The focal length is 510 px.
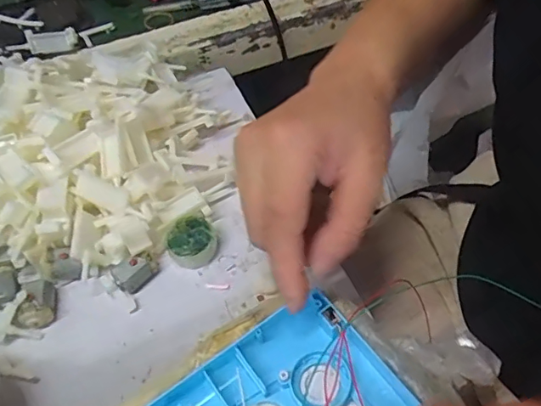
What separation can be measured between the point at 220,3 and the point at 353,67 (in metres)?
0.293

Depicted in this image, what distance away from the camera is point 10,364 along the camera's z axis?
0.310 meters

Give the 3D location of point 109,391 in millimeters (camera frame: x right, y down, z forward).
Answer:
(-92, 108, 300)

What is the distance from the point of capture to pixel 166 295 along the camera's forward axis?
0.335 metres

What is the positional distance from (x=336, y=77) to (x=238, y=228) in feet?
0.446

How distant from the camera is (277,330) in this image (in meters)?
0.276

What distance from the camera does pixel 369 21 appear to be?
322mm

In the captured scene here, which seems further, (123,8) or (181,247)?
(123,8)

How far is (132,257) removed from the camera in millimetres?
336

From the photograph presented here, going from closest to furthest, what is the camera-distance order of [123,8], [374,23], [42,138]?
[374,23] < [42,138] < [123,8]

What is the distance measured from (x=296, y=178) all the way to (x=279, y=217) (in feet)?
0.063

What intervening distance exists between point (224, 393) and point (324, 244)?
0.302 feet

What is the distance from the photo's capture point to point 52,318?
0.330 meters

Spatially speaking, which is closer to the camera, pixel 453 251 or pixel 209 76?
pixel 453 251

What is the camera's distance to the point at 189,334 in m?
0.317

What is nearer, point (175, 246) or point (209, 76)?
point (175, 246)

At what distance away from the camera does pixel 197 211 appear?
358 millimetres

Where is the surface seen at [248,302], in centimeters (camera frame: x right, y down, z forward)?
(-1.4, 6.4, 32.7)

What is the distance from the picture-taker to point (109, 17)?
20.92 inches

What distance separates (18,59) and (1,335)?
0.829ft

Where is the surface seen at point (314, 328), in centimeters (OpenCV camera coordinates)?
(2.5, 6.8, 27.6)

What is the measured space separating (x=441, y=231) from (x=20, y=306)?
0.301 meters

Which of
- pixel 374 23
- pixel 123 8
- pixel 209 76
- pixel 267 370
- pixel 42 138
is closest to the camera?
pixel 267 370
